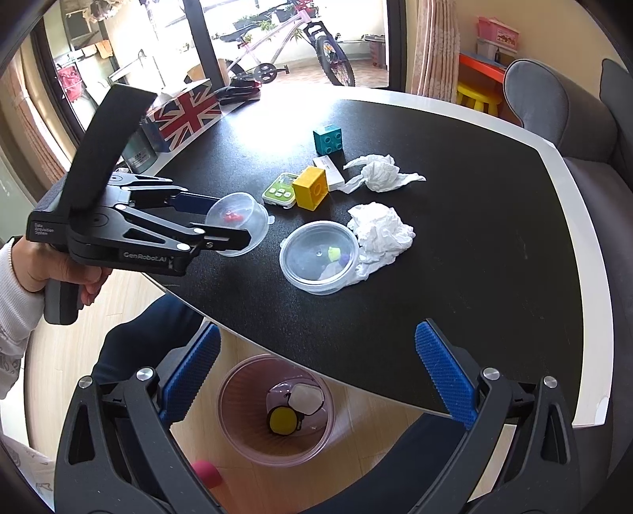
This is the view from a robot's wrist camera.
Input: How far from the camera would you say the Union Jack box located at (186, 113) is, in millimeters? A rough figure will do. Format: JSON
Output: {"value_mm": 385}
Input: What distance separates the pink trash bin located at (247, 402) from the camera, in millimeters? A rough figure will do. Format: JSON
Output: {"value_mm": 443}
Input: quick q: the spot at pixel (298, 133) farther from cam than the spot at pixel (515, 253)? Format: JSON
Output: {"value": true}
